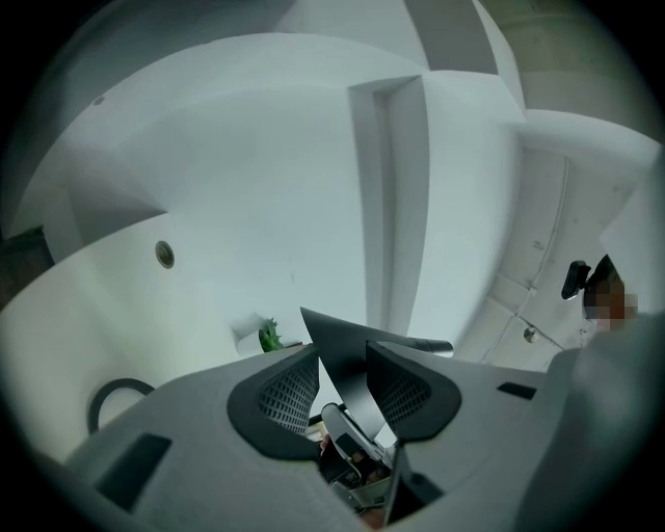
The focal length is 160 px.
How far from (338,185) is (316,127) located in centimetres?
18.5

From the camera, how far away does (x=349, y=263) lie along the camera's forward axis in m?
0.602

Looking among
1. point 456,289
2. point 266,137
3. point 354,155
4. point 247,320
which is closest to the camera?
point 266,137

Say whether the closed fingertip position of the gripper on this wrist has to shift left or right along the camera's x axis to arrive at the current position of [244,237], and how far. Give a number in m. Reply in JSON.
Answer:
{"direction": "left", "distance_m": 0.269}

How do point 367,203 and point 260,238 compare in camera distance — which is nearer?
point 260,238

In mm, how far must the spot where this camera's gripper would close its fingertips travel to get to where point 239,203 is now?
433

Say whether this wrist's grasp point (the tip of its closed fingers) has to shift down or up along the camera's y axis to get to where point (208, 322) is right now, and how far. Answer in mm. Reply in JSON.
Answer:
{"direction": "down", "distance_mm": 146}

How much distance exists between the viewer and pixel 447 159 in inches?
14.94

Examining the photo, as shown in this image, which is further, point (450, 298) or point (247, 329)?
point (450, 298)

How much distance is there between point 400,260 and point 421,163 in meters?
0.380

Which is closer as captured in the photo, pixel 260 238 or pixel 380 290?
pixel 260 238

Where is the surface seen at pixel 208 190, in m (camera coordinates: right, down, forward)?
(-0.332, -0.197, 0.319)

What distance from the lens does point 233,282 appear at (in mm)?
440

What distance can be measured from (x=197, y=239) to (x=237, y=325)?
0.331 metres

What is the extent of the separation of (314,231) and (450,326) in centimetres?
138.4

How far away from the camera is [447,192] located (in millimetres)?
439

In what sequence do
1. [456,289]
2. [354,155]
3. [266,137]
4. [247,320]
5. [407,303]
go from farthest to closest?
[456,289] → [407,303] → [247,320] → [354,155] → [266,137]

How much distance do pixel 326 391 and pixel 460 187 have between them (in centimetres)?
142.1

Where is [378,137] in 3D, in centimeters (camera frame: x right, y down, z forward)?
(14.5, -43.9, 43.7)

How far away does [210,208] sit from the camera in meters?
0.338

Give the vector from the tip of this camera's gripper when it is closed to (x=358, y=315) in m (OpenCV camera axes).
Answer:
(0.107, 0.194, 0.653)

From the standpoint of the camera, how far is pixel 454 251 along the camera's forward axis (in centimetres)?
61.3

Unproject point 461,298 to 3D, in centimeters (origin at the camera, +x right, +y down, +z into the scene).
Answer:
(90.7, 23.5, 94.3)

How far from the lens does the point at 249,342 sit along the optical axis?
484 millimetres

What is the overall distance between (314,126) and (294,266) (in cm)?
43.4

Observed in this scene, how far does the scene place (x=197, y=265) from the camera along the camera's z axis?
0.374 metres

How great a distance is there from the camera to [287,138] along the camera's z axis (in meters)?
0.346
